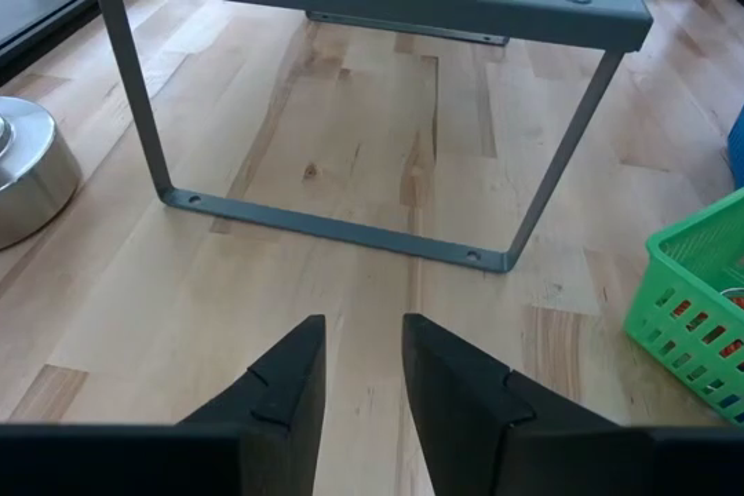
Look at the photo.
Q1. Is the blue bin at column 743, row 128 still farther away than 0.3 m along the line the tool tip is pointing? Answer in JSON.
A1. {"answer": false}

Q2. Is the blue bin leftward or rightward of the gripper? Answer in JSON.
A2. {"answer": "right"}

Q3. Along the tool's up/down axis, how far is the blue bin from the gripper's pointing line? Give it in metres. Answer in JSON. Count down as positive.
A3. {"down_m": -0.031}

